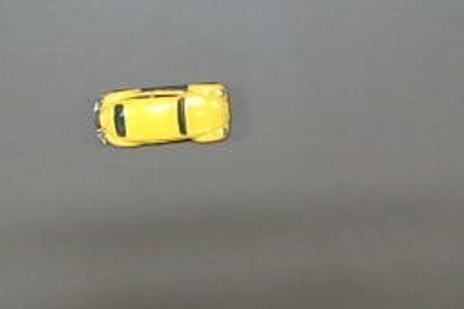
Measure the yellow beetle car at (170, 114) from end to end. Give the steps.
Physical size ≈ 10.9 cm
Endpoints: (96, 119), (229, 111)
Size in the image = √((229 − 96)² + (119 − 111)²) = 133 px
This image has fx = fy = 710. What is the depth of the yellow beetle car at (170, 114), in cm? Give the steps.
Distance from the camera = focal length × physical size / size in the image = 710 × 10.9 / 133 = 58.2 cm
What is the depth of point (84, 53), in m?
0.59
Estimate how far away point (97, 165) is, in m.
0.60
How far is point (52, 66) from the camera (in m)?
0.59
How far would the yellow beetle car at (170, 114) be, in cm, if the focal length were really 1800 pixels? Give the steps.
Distance from the camera = focal length × physical size / size in the image = 1800 × 10.9 / 133 = 147.5 cm
